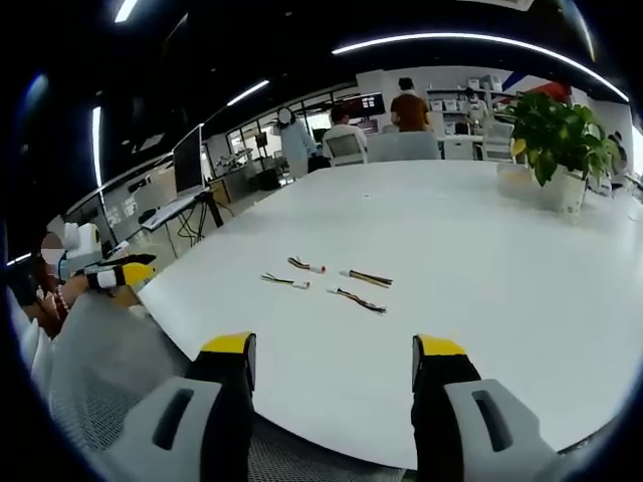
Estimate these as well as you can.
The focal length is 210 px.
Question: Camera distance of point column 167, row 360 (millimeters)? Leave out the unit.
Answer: 222

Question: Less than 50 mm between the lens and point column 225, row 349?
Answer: nope

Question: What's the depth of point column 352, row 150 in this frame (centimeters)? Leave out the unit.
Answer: 233.6

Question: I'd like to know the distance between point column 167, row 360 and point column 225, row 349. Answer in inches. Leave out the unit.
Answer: 11.0

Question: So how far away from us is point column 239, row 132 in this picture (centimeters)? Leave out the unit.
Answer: 535.4

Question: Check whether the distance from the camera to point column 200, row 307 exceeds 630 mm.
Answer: nope

